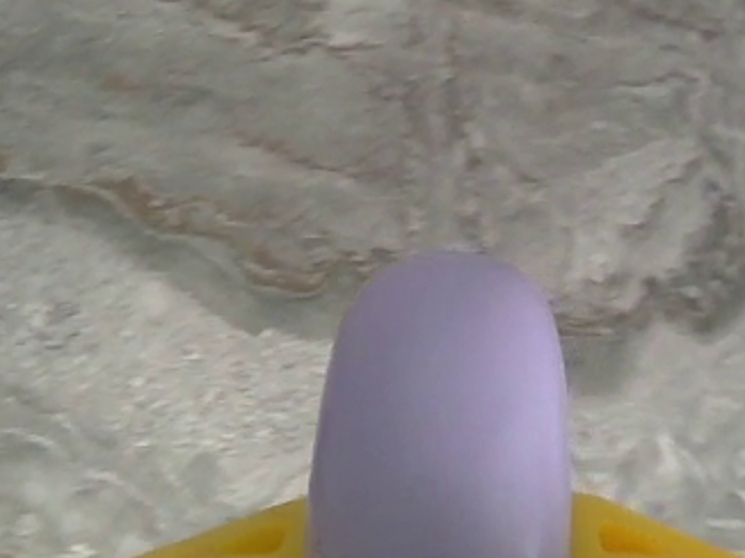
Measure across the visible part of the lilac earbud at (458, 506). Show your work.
Physical span ≈ 1.9 cm
Opposite edges: (309, 506), (570, 506)
Span in pixels = 570 - 309 = 261 px
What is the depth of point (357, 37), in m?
0.38
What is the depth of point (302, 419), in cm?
29.2
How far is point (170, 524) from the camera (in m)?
0.25
